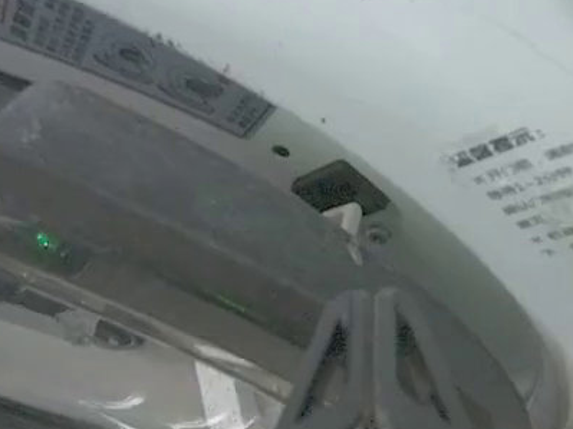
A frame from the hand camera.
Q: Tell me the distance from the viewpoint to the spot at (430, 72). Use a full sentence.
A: The distance from the camera to the spot at (430, 72) is 132 mm.
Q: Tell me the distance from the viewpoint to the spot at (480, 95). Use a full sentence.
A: The distance from the camera to the spot at (480, 95) is 132 mm.
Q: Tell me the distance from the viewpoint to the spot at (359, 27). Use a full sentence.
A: The distance from the camera to the spot at (359, 27) is 128 mm.
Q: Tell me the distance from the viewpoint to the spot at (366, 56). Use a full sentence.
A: The distance from the camera to the spot at (366, 56) is 134 mm.
